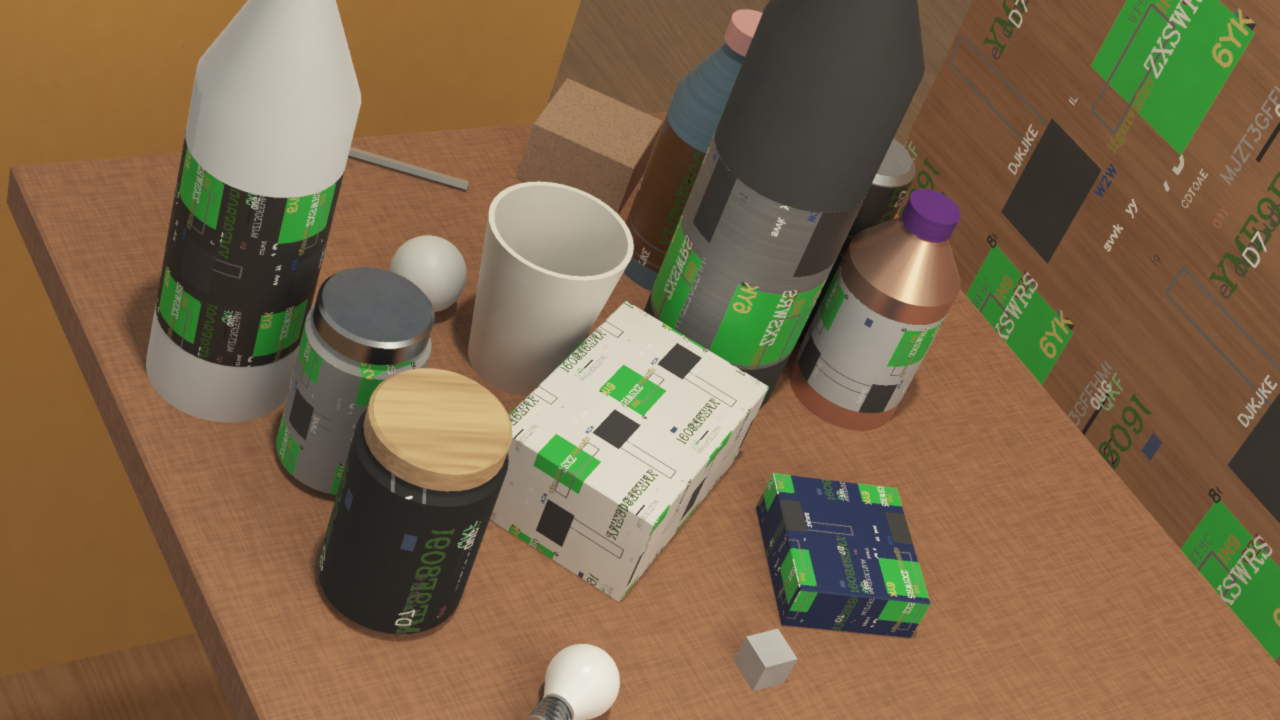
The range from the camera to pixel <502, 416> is 857 mm.
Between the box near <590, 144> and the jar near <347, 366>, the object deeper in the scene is the box.
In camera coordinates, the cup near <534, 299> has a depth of 988 mm.
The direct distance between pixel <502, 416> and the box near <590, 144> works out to 346 mm.
